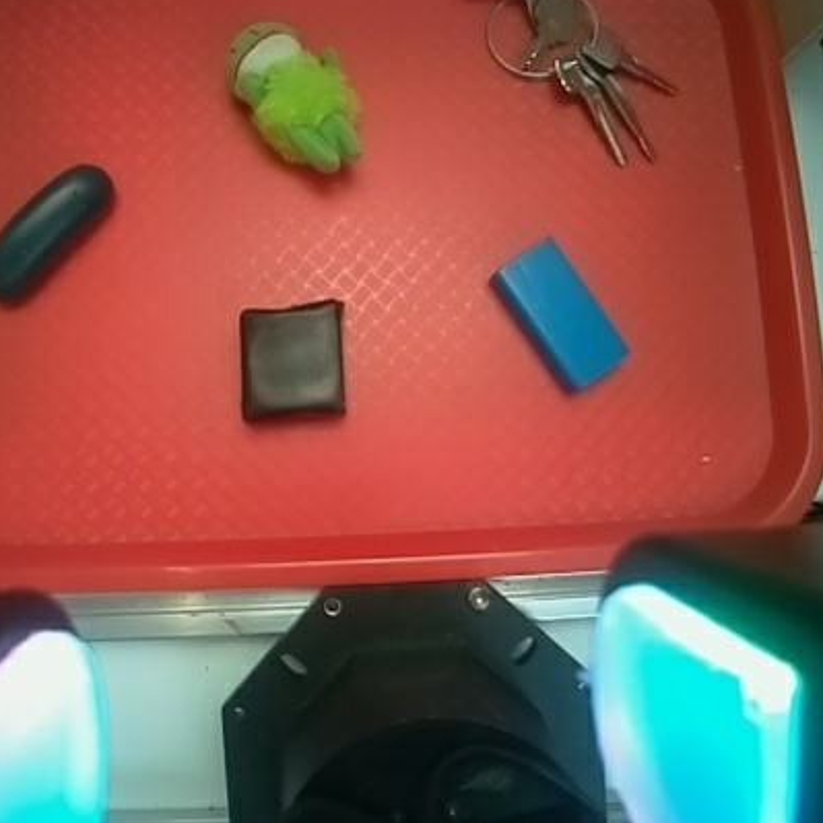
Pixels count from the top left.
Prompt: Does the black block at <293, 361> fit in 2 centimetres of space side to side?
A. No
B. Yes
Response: A.

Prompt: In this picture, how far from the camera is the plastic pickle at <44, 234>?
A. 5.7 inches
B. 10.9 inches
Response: B.

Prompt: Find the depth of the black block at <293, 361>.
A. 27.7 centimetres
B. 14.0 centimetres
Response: A.

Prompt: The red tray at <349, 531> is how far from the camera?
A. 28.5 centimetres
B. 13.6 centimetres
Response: A.

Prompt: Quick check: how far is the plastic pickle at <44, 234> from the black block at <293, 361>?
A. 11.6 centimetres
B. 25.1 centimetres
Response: A.

